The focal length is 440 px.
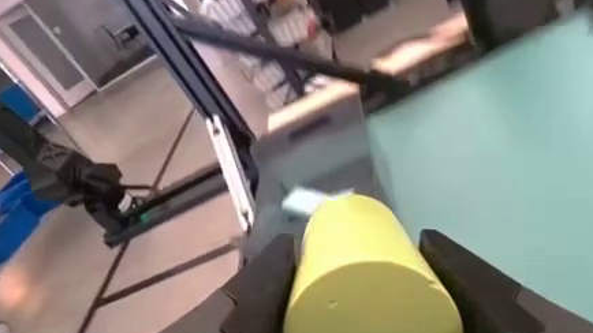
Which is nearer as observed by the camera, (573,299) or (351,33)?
(573,299)

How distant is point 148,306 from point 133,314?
2.83 inches

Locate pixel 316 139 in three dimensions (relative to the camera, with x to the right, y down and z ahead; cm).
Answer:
(2.3, -3.0, 50.5)

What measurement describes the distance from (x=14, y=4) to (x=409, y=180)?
14.229ft

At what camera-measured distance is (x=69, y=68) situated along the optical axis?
4.119 m

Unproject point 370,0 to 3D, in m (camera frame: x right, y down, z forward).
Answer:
(0.623, -1.383, 3.708)

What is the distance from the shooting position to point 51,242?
302.0 centimetres

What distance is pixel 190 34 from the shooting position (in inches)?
20.07

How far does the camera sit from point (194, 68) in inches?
20.88

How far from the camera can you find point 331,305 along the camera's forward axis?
71mm

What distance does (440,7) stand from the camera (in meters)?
2.988

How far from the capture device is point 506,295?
2.77 inches

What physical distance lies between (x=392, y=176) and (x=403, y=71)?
172 mm

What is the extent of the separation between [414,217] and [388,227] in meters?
0.337

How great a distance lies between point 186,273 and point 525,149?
1719 millimetres

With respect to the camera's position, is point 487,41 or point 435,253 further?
point 487,41

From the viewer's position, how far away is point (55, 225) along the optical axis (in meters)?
3.027

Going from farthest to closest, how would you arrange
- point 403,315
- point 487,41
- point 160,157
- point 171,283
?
point 160,157
point 171,283
point 487,41
point 403,315

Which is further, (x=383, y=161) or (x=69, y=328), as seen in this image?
(x=69, y=328)

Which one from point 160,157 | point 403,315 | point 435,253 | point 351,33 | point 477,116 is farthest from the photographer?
point 351,33

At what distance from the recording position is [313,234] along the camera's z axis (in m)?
0.102

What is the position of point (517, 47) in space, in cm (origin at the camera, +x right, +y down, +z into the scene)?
(27.4, -14.8, 54.5)

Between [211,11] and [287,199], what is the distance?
2.176m
